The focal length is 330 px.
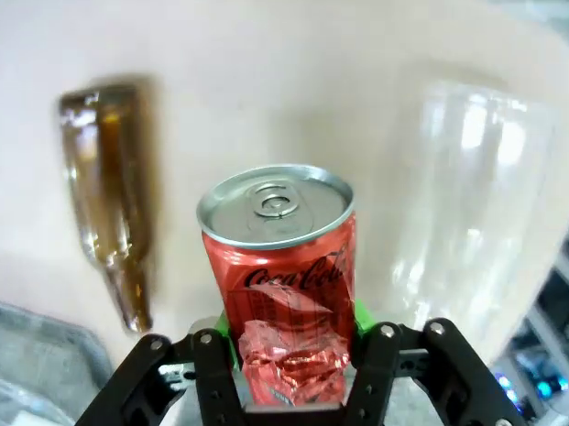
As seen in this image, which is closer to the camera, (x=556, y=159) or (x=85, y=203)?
(x=85, y=203)

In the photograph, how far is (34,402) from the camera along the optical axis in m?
0.207

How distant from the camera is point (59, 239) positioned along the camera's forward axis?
24.1 cm

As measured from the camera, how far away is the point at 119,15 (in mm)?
160

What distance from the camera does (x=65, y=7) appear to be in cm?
15.4

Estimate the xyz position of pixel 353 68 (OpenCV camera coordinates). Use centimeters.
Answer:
(4.0, -8.5, 18.1)

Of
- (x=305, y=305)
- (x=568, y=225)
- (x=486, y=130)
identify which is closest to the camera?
(x=305, y=305)

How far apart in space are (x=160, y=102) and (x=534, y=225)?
306mm

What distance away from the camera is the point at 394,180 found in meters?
0.216

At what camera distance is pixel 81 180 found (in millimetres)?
164

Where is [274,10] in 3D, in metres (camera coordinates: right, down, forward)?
(-0.006, -0.114, 0.164)

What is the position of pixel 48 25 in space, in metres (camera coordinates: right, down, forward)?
(-0.158, -0.127, 0.158)

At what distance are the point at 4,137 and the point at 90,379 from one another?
0.255m

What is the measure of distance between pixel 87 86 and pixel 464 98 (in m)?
0.245

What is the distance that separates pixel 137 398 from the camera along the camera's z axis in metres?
0.083

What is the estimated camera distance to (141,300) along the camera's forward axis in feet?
0.756

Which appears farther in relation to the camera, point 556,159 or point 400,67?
point 556,159

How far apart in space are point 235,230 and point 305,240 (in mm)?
22

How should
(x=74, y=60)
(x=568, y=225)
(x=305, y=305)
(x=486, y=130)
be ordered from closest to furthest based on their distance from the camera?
(x=305, y=305), (x=74, y=60), (x=486, y=130), (x=568, y=225)

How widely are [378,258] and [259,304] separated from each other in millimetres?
163

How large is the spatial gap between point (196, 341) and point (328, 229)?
0.058 m

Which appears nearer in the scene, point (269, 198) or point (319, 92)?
point (269, 198)

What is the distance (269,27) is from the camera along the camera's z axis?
0.169 meters
